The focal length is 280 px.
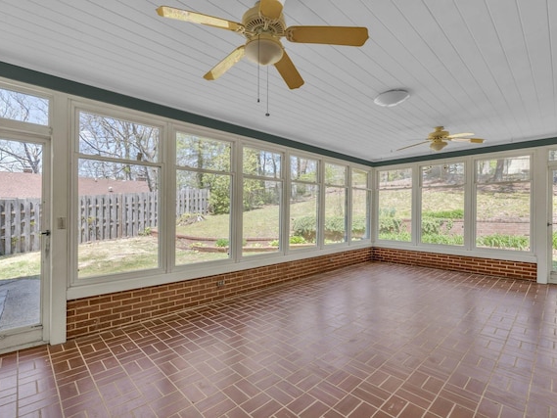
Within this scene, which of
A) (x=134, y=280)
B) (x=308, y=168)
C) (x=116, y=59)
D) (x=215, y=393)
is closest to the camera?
(x=215, y=393)

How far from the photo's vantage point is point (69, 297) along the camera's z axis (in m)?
2.94

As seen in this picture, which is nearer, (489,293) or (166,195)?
(166,195)

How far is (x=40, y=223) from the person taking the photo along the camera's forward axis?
288cm

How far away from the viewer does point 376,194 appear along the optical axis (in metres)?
7.84

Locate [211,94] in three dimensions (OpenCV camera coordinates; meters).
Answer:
(-0.82, -1.41, 3.43)

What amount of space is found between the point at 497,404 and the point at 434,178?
5.74 metres

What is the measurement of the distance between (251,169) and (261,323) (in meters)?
2.54

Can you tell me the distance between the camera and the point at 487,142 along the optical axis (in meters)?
5.88

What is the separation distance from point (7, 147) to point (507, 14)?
446 centimetres

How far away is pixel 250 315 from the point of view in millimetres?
3640

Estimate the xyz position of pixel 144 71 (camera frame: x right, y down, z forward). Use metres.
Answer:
(-1.38, -1.41, 2.85)

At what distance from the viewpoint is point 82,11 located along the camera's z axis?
197cm

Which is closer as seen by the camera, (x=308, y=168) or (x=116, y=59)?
(x=116, y=59)

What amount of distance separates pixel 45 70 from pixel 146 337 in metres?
2.96

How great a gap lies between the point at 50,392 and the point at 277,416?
173cm

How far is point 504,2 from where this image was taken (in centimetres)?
196

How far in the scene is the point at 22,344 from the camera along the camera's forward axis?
2738 mm

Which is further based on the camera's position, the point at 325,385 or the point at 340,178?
the point at 340,178

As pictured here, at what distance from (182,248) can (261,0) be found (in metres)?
3.20

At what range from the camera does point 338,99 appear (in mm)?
3608

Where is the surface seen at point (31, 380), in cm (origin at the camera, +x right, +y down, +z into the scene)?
(-200, 139, 222)

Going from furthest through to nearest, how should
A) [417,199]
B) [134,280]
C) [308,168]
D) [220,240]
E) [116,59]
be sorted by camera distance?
[417,199]
[308,168]
[220,240]
[134,280]
[116,59]
